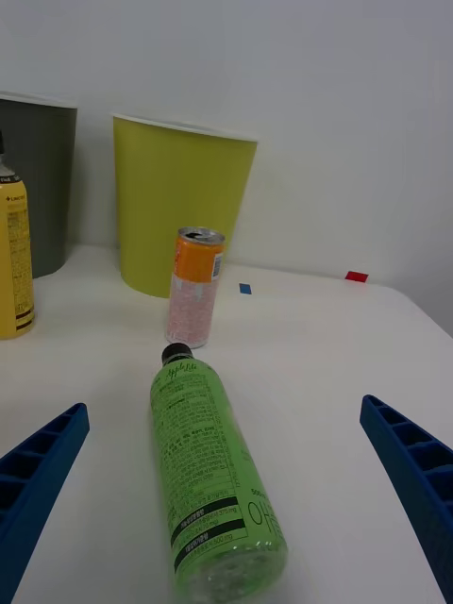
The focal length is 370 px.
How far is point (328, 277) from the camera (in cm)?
73.5
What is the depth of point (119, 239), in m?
0.544
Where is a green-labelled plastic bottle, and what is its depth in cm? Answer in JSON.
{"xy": [208, 463], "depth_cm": 22.6}
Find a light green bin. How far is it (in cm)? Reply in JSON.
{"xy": [178, 204], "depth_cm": 46.8}
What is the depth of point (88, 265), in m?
0.596
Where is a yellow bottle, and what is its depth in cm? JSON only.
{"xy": [14, 260], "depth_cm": 36.1}
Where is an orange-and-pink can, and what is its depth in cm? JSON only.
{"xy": [194, 287], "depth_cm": 39.8}
